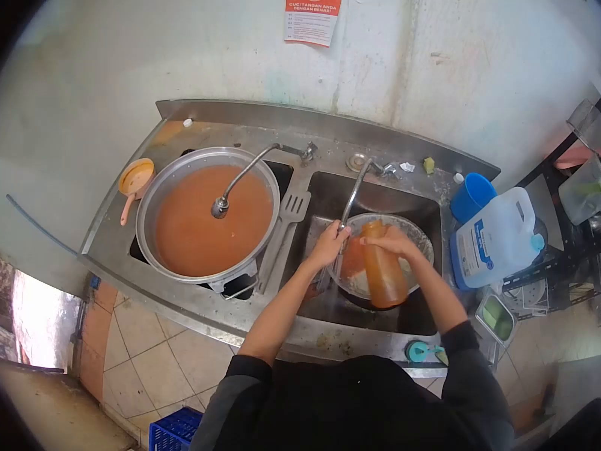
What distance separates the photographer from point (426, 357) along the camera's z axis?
467 millimetres

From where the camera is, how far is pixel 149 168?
2.315ft

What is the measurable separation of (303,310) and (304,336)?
1.052 feet

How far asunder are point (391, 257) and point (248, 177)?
1.576 ft

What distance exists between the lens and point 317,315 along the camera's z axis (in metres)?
0.81

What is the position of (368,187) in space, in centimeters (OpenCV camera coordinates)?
(28.2, -15.8, 93.0)

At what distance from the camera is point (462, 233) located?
53.6 cm

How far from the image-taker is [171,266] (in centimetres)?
61.5

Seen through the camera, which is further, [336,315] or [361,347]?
[336,315]

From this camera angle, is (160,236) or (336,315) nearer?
(160,236)

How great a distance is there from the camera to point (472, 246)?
1.574 feet

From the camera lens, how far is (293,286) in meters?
0.42

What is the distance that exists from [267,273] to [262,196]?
0.770 feet

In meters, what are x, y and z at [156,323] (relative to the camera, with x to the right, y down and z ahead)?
(-0.909, 0.601, 1.140)

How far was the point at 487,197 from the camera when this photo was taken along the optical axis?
21.44 inches

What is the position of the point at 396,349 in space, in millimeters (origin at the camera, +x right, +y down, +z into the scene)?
(238, 317, 493)

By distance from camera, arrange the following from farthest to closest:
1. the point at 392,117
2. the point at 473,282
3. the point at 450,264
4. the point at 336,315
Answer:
the point at 336,315 > the point at 392,117 > the point at 450,264 > the point at 473,282

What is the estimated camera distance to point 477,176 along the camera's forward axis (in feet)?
1.88

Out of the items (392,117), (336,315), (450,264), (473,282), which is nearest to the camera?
(473,282)

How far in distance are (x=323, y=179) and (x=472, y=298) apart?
2.081ft

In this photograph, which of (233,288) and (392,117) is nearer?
(233,288)

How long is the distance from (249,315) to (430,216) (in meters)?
0.68

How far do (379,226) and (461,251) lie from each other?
0.27 meters
